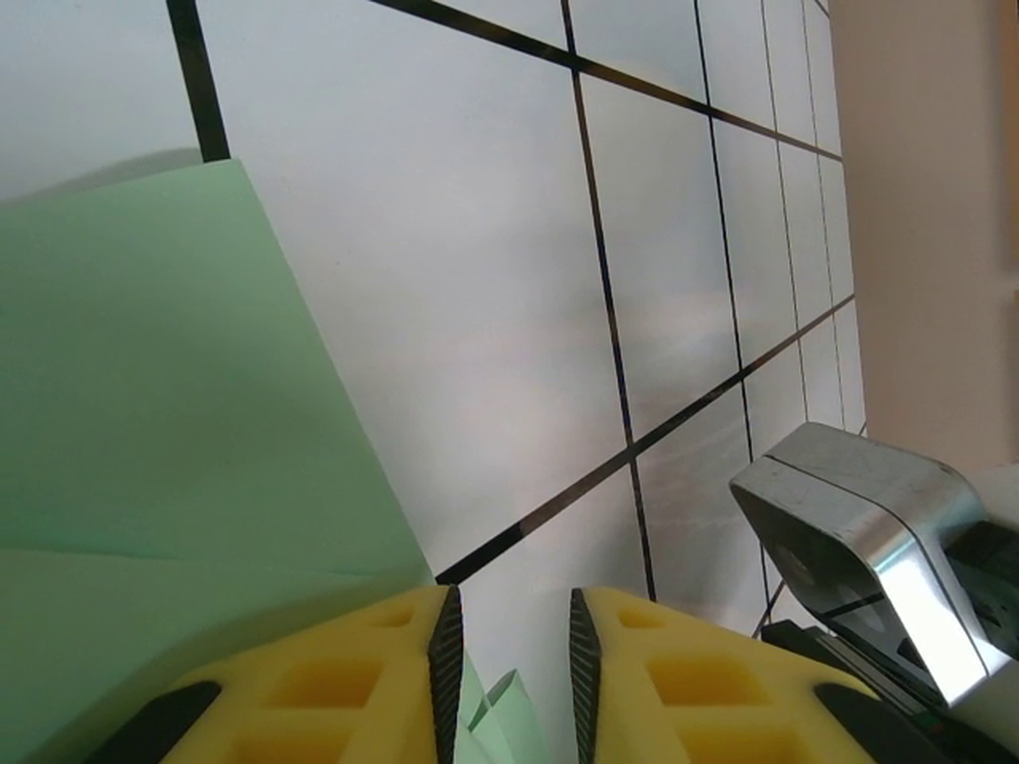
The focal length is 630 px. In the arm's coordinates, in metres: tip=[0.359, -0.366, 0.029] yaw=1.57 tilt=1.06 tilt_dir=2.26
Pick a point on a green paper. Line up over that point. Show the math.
Green paper: at (179, 417)
Spot straight below the gripper: (420, 598)
Error right in the picture ≈ -0.042 m
Error up in the picture ≈ 0.027 m
Picture right, in the arm's axes = (cos(yaw), sin(yaw)) = (cos(1.57), sin(1.57)) = (0.001, 1.000)
Picture up, in the arm's axes = (-sin(yaw), cos(yaw)) = (-1.000, 0.001)
Move = error right * picture right + error up * picture up = -0.042 * (0.001, 1.000) + 0.027 * (-1.000, 0.001) = (-0.027, -0.042) m
Target = tip + move = (0.359, -0.366) + (-0.027, -0.042) = (0.332, -0.408) m
Distance to move = sqrt((-0.027)^2 + (-0.042)^2) = 0.050 m
Lined up before moving (within 0.02 m)? 0.050 >= 0.02, so no
